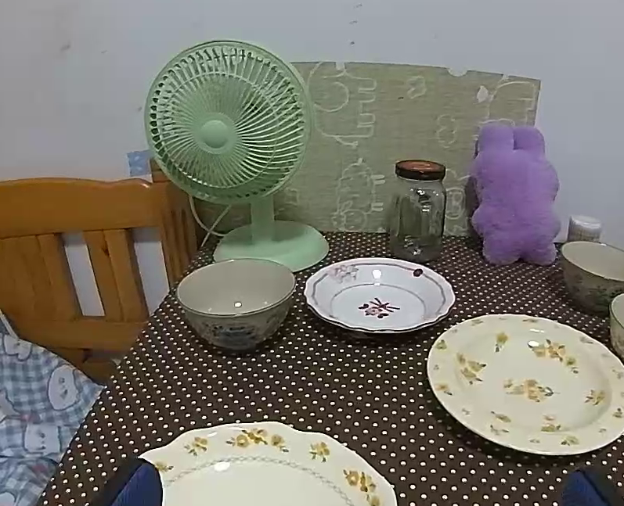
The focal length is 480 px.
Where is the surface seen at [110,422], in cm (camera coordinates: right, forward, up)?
(-19.2, 40.2, -15.1)

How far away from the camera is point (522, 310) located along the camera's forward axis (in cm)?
55.8

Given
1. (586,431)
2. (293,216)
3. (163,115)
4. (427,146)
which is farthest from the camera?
(293,216)

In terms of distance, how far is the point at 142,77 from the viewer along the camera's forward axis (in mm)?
737

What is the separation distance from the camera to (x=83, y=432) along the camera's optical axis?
1.281ft

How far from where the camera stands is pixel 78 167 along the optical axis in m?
0.81

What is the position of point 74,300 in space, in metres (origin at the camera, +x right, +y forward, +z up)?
(-0.492, 0.909, -0.083)

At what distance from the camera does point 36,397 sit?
781 millimetres

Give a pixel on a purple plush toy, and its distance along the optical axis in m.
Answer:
[516,197], 0.658 m

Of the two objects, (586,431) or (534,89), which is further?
(534,89)

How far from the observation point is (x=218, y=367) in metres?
0.48

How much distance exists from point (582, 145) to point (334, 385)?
0.59 m

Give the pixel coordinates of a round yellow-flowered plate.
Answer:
(532, 381)

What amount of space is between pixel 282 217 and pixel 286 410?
452mm

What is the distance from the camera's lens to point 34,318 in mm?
920

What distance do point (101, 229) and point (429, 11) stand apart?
0.66m

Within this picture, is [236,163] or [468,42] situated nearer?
[236,163]

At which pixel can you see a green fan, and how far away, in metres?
(230,130), 0.548 metres

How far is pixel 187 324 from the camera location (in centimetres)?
55.5

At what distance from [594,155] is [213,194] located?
61.7cm

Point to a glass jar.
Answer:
(418,213)
